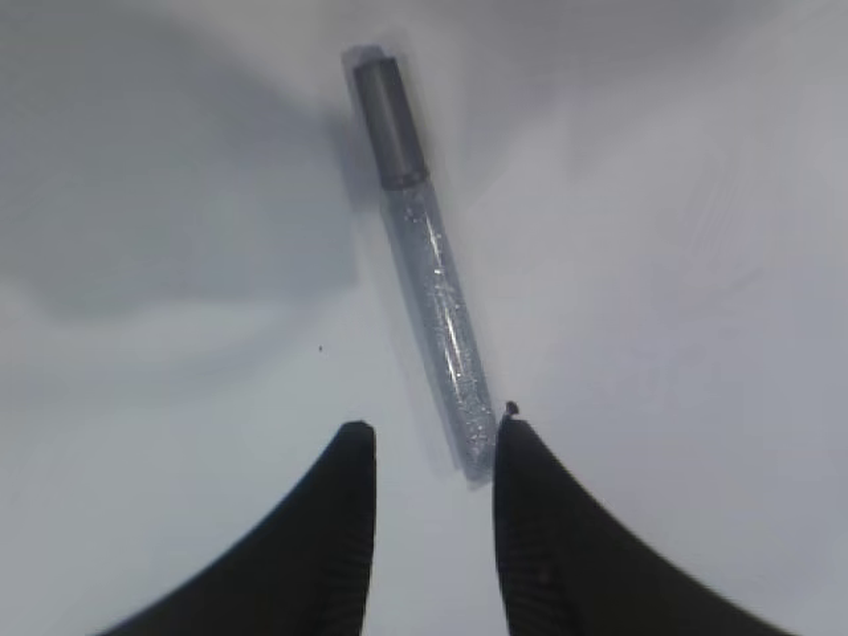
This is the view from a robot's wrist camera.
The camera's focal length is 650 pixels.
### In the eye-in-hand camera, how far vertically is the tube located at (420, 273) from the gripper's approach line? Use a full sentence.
In the tool frame, the up-or-down offset from the tool line to the tube located at (420, 273) is 1.2 cm up.

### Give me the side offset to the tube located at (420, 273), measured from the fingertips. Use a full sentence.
Lining my fingers up with the tube located at (420, 273) takes a sideways move of 0.4 cm to the left.

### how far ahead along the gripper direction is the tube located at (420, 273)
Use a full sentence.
Along the tool axis, the tube located at (420, 273) sits beyond the tool tip by 7.5 cm.

